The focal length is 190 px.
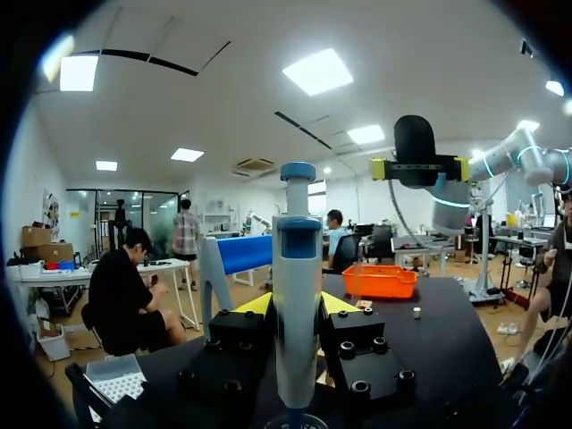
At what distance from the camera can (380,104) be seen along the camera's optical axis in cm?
206.9

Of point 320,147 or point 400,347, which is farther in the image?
point 320,147

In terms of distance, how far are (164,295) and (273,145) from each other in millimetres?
3373

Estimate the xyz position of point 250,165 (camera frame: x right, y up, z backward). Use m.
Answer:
(-1.093, 1.426, -4.453)

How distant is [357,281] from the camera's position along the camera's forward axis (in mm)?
655

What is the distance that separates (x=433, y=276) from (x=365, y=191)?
3347 millimetres

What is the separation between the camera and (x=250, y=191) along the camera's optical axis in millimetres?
5842

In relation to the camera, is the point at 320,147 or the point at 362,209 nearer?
the point at 320,147

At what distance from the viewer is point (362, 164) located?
4554 millimetres

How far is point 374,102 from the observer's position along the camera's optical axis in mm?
2051

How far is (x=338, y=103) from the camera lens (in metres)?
2.14

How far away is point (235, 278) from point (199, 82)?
10.956 ft

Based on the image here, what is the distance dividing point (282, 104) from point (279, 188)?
4385 millimetres

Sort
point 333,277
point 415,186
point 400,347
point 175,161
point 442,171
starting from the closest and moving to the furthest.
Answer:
point 442,171 → point 415,186 → point 400,347 → point 333,277 → point 175,161

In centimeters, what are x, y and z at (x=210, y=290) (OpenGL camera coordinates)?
(-16.2, -13.0, -32.3)

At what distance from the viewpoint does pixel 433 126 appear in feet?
7.76

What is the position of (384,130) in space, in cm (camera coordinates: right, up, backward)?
(161.4, 166.7, -285.0)

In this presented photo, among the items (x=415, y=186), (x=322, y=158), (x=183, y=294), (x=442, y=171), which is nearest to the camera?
(x=442, y=171)

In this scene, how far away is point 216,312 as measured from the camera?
2076 mm

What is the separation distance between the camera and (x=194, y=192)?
4450 mm

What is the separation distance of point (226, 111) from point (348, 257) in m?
2.41

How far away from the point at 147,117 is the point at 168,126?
1.380ft

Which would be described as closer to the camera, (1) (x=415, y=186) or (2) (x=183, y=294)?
(1) (x=415, y=186)
